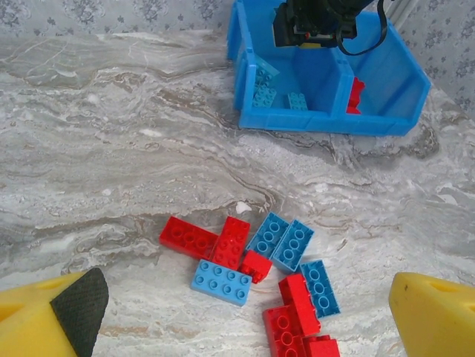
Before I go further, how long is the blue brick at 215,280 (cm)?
6.2 cm.
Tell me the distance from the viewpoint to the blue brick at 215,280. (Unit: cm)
32.3 cm.
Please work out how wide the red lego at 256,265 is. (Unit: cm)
3.0 cm.
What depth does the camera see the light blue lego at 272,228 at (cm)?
38.3 cm.
